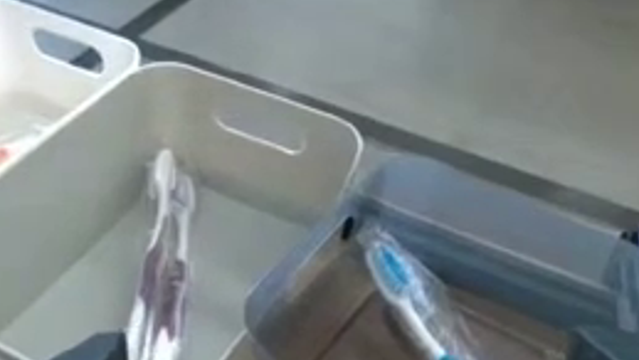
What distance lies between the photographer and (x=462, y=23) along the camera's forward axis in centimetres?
232.9

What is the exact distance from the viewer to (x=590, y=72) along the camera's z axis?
217.3cm

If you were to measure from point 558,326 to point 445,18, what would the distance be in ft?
6.66

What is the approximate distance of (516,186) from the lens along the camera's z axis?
1.81m

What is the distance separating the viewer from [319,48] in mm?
2195

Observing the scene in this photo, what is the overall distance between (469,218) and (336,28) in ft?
6.36

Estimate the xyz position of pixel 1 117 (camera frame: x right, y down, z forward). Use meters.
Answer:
(-0.208, -0.041, 0.520)

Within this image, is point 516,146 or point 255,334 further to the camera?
point 516,146

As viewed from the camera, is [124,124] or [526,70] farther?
[526,70]

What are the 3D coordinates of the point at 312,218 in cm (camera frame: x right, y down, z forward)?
(-0.5, 2.2, 45.2)

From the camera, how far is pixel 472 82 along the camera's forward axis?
2.11 m

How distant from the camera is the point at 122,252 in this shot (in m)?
0.44

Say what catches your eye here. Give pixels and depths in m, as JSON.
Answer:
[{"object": "greyish toothbrush", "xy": [164, 279], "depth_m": 0.406}, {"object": "white bin", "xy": [1, 92], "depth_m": 0.523}]

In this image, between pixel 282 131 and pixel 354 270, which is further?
pixel 282 131

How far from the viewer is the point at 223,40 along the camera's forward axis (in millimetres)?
2201

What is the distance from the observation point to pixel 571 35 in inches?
90.92

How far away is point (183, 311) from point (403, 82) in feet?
5.71

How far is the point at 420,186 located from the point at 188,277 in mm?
131
